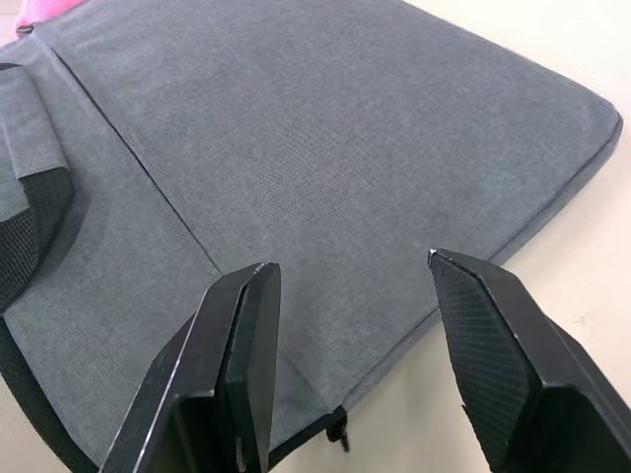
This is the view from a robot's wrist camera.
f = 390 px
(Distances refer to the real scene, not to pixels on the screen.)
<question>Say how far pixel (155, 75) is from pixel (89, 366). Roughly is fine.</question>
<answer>around 14 cm</answer>
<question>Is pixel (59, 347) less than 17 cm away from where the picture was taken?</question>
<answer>yes</answer>
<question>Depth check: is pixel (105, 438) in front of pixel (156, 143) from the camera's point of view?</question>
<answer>yes</answer>
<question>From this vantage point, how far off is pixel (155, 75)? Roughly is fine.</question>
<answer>around 19 cm</answer>
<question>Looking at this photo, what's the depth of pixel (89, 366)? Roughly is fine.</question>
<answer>around 13 cm</answer>
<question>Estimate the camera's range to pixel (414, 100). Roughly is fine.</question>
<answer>around 17 cm</answer>
